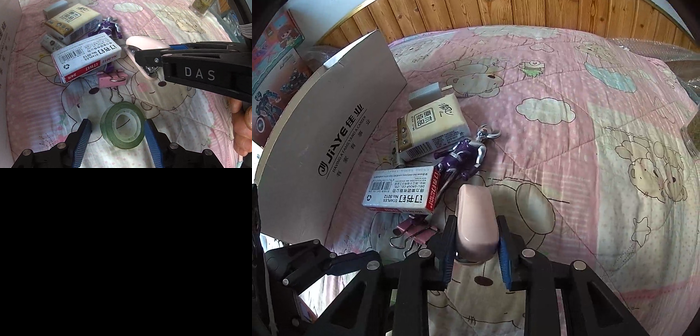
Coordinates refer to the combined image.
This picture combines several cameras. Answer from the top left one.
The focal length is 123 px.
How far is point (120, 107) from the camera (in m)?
0.122
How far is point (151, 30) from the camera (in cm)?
20.1
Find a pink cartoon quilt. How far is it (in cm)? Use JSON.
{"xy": [158, 24], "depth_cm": 21.6}
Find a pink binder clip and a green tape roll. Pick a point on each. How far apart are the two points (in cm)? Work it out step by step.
Pink binder clip: pixel (112, 79), depth ≈ 13.3 cm
Green tape roll: pixel (123, 124), depth ≈ 12.7 cm
Gap across the image ≈ 5.0 cm
Depth gap = 13.3 − 12.7 = 0.6 cm
Distance = √(gap across the image² + depth gap²) = √(5.0² + 0.6²) = 5.0 cm
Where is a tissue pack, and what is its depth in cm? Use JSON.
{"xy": [74, 21], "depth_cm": 14.4}
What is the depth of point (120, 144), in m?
0.109
